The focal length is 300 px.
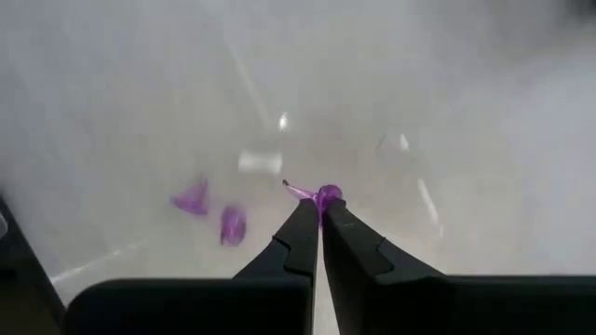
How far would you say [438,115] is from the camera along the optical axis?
0.162 m

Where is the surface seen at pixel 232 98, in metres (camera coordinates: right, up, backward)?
(-0.035, 0.037, -0.168)

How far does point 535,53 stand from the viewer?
15.4cm

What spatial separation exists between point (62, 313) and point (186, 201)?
114 mm

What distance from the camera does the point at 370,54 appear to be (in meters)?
0.160

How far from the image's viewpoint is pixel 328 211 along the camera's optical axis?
9.5 centimetres

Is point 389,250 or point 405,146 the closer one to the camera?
point 389,250

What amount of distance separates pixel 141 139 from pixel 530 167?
21.7cm

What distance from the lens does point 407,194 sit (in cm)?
16.8

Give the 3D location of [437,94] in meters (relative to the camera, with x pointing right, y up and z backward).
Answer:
(0.075, 0.038, -0.160)

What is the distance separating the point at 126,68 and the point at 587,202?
10.40 inches

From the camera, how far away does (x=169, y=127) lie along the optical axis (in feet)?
0.568

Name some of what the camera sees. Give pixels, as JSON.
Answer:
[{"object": "purple trinket", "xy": [326, 194]}]

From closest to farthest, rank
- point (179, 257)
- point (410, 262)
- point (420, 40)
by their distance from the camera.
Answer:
1. point (410, 262)
2. point (420, 40)
3. point (179, 257)

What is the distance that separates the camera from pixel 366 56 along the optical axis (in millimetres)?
161

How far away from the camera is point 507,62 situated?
0.156m

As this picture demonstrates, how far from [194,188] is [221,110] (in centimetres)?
4.8

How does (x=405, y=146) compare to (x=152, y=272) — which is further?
(x=152, y=272)
